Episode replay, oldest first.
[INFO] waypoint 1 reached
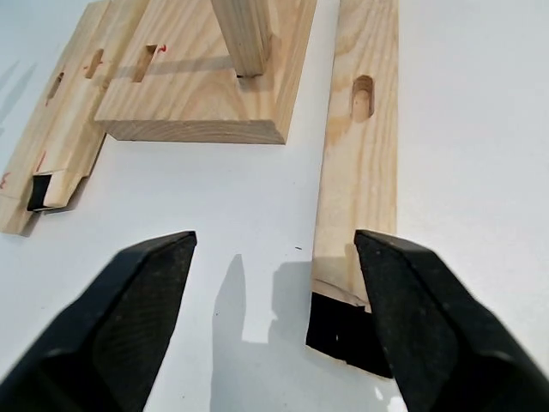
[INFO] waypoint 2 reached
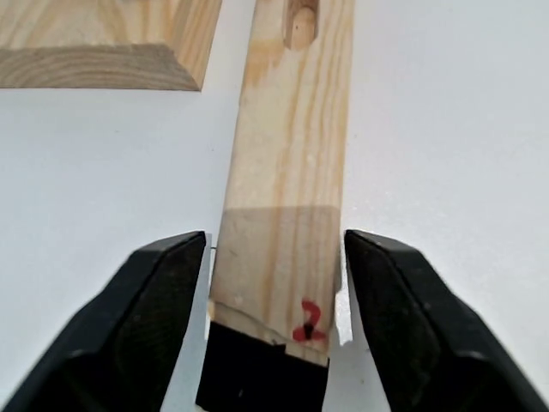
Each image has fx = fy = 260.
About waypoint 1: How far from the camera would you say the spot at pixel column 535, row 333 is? 4 inches
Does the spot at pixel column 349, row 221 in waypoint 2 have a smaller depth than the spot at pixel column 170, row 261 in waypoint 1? no
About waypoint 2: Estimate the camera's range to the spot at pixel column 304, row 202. 4 inches
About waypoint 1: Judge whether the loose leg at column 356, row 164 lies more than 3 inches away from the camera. yes
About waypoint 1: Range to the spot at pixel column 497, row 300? 5 inches
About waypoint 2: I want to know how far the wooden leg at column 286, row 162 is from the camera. 4 inches
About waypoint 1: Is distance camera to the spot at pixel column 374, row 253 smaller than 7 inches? yes
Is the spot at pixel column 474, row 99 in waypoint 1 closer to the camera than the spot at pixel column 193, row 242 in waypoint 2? no
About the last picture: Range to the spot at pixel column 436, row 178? 4 inches
